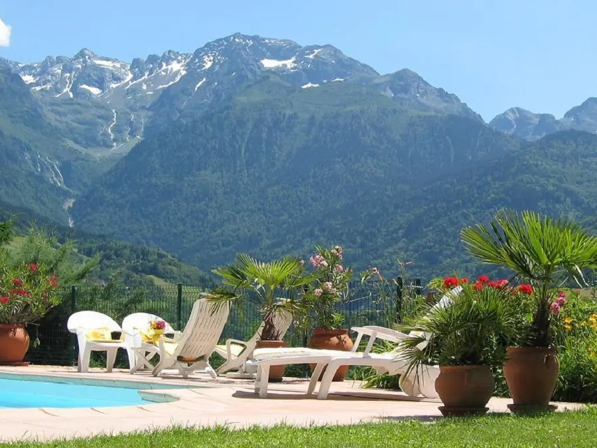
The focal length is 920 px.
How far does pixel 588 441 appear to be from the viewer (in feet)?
14.7

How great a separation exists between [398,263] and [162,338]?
3008mm

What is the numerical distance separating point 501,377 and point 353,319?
13.3ft

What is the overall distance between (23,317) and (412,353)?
9.10 meters

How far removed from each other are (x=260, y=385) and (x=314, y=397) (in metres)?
0.50

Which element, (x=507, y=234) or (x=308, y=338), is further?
(x=308, y=338)

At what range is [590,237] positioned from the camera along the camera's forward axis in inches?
252

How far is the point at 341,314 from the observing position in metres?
11.2

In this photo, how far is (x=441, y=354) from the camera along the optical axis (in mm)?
6292

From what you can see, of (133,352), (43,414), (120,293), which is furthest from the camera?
(120,293)

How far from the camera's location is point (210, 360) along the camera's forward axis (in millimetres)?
13548

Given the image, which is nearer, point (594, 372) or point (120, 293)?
point (594, 372)

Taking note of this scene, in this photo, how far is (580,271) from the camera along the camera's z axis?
6.28 metres

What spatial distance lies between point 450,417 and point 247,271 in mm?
4805

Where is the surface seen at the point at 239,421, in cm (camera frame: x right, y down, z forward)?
(-39, 128, 602)

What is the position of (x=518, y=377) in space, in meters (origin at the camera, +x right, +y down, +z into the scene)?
(1.53, 1.07, 6.41)

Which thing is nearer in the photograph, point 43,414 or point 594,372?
point 43,414

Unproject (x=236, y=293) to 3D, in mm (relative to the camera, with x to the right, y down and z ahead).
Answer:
(-703, 783, 10503)

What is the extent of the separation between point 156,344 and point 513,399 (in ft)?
20.8

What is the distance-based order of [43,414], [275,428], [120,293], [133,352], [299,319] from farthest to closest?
1. [120,293]
2. [133,352]
3. [299,319]
4. [43,414]
5. [275,428]

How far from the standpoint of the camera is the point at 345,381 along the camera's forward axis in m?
10.7

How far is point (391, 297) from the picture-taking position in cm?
1170

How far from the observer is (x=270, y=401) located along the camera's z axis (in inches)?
307
